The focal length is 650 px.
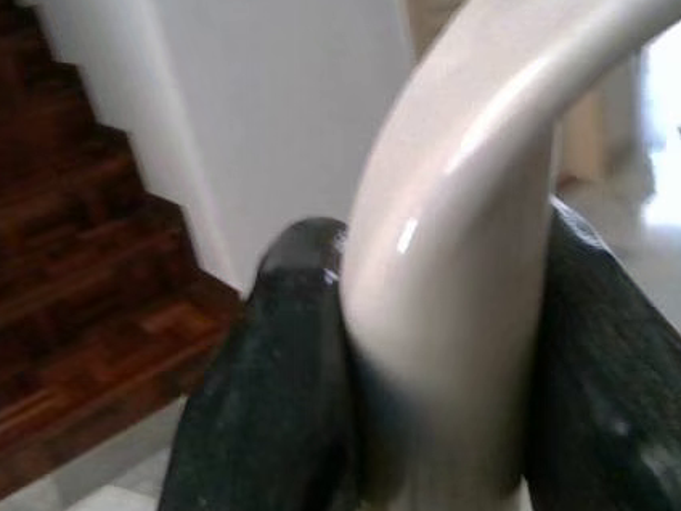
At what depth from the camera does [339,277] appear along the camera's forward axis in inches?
2.69

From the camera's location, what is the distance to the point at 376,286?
0.061m

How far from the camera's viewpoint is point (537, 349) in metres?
0.066

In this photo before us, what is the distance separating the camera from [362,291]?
2.47 inches

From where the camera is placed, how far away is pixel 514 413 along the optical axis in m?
0.068

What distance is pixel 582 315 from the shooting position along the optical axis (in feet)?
0.207

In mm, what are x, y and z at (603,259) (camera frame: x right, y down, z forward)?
(28, 0, 70)

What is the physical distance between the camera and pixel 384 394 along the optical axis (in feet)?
0.217

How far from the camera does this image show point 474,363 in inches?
2.45

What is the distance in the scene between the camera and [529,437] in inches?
2.75
